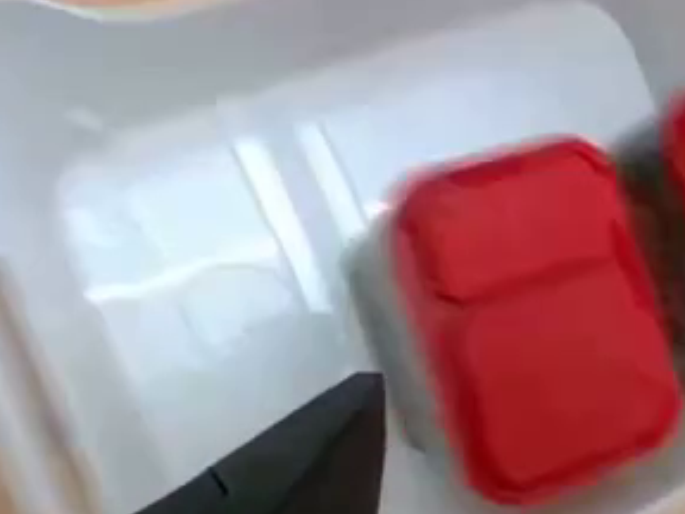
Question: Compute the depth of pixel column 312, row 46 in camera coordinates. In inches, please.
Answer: I'd say 8.9 inches.

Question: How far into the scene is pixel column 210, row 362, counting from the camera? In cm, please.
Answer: Maybe 21.9 centimeters.

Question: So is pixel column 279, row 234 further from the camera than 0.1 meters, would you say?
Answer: Yes

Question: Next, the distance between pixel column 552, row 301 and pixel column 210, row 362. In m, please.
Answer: About 0.109 meters, straight-line.

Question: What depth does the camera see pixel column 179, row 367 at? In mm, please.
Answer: It's roughly 218 millimeters from the lens.

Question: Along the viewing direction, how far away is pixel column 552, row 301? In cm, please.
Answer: Roughly 14.2 centimeters.

